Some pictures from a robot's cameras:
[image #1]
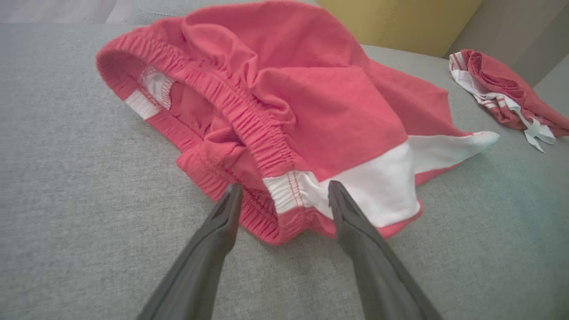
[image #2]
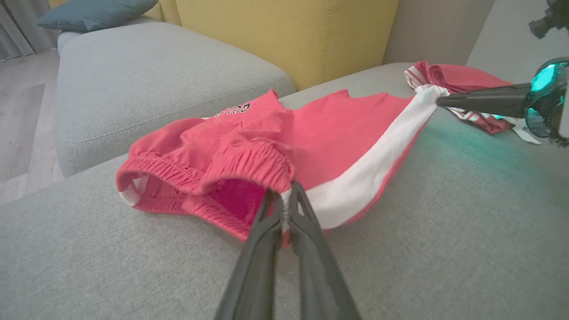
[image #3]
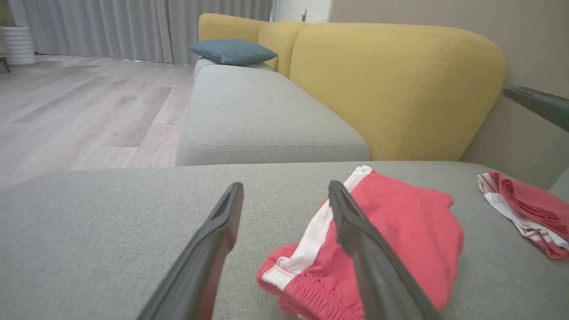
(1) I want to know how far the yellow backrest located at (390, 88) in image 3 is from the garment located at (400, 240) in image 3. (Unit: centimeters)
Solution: 56.5 cm.
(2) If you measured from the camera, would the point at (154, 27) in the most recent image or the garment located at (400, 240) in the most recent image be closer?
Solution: The garment located at (400, 240) in the most recent image.
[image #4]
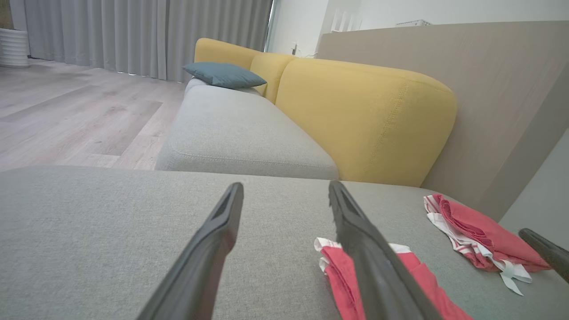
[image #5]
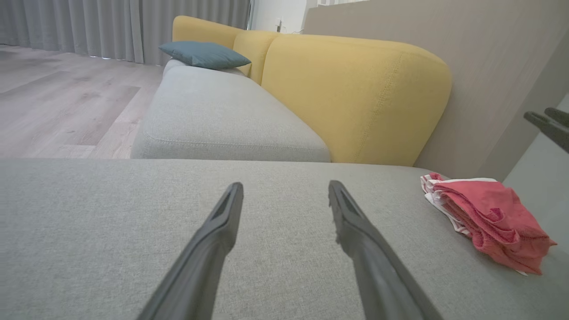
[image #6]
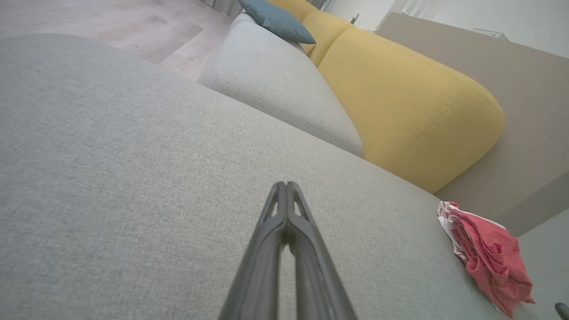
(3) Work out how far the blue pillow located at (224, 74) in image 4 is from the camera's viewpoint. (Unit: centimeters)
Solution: 156.2 cm.
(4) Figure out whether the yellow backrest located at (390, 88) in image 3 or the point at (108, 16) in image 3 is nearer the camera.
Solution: The yellow backrest located at (390, 88) in image 3.
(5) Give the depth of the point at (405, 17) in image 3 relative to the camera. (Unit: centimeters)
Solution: 96.7 cm.
